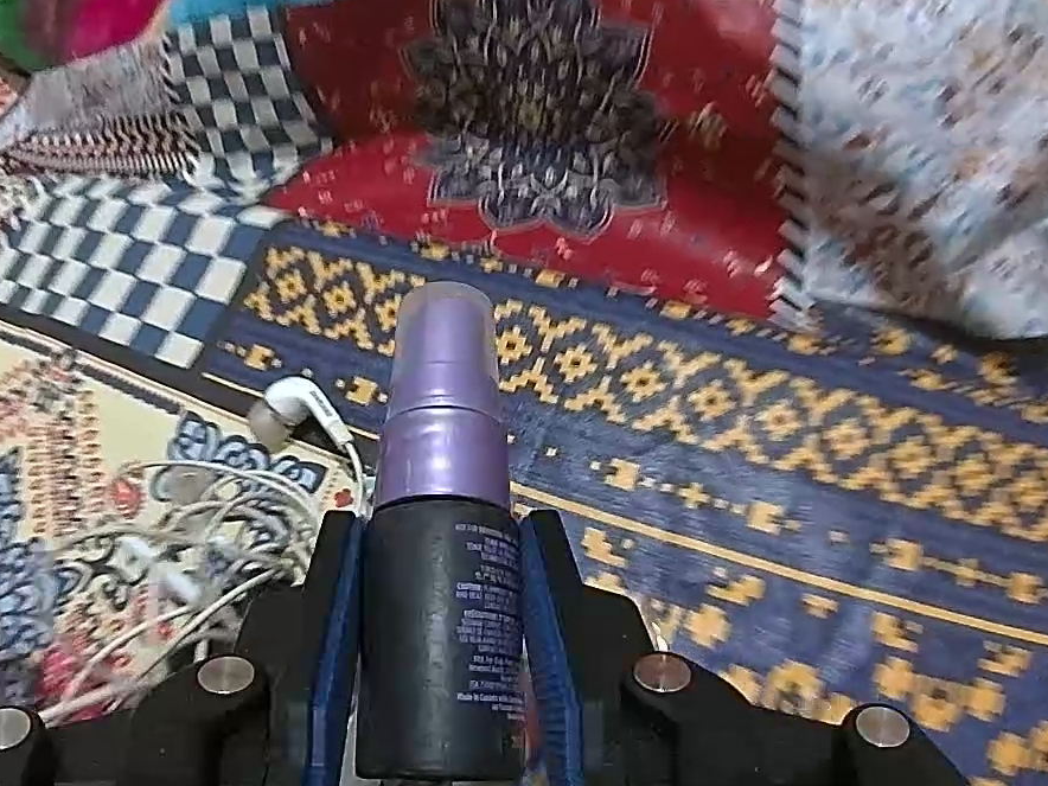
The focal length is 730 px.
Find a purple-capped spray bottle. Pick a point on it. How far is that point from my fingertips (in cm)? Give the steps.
Where the fingertips would meet: at (436, 558), depth: about 12.9 cm
Purple-capped spray bottle: at (441, 590), depth: about 10.1 cm
Ahead = object depth - fingertip depth = 10.1 - 12.9 = -2.8 cm
Right of the fingertips: about 0.1 cm
Down from the fingertips: about -0.3 cm
Total distance = sqrt(ahead^2 + right^2 + down^2) = sqrt((-2.8)^2 + 0.1^2 + (-0.3)^2) = 2.8 cm
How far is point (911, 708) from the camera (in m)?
0.12
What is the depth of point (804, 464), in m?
0.15
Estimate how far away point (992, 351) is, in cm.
18.3
